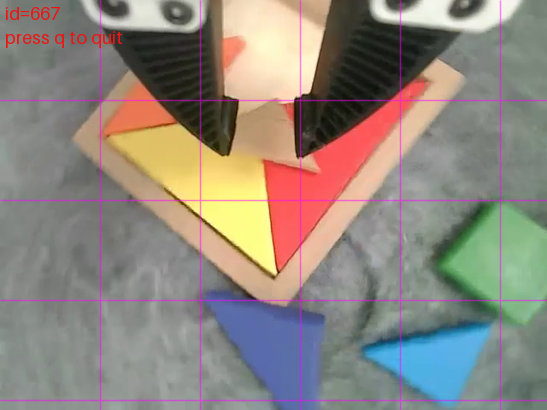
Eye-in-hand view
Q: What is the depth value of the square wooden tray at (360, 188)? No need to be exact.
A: 16 cm.
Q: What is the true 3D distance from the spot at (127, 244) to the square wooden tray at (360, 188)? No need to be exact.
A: 11 cm.
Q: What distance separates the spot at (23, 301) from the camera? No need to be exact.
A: 18 cm.
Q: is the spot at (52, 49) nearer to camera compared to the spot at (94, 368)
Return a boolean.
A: False
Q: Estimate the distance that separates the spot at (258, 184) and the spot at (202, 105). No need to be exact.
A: 6 cm.
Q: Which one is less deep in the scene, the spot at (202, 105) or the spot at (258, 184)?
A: The spot at (202, 105).
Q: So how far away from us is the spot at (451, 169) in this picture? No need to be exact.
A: 16 cm.
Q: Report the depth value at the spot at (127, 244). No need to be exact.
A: 17 cm.
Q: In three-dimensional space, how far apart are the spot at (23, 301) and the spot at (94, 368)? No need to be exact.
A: 5 cm.
